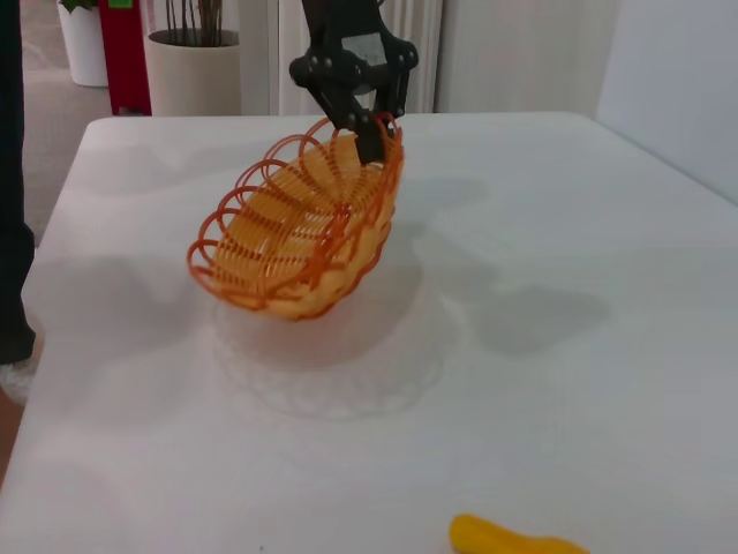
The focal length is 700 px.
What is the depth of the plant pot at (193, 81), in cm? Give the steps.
Physical span: about 28.9 cm
Opposite edges: (148, 73), (239, 73)
Span in the image = 239 - 148 = 91 px
Distance from the camera = focal length * physical span / span in the image = 700 * 28.9 / 91 = 222.3 cm
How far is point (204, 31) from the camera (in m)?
2.375
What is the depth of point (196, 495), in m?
0.315
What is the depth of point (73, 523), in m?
0.298
